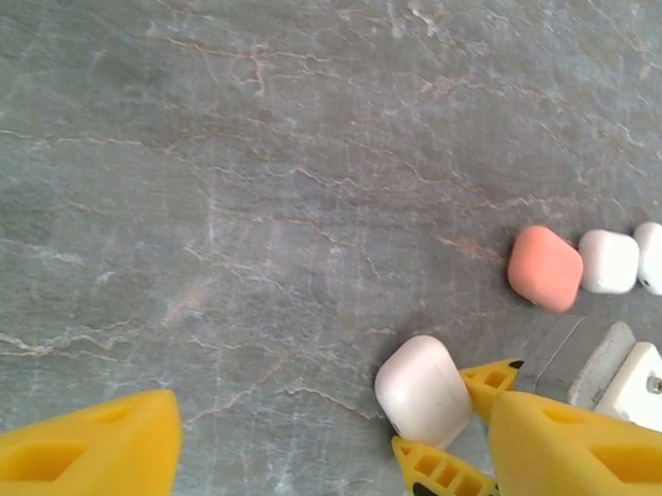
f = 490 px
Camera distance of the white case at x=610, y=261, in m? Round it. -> 0.34 m
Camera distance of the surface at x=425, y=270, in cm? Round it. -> 27 cm
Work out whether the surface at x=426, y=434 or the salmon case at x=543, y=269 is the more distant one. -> the salmon case at x=543, y=269
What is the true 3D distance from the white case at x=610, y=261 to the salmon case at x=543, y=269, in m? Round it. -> 0.08 m
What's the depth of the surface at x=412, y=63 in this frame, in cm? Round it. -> 25 cm
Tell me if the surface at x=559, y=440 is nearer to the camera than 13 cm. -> yep
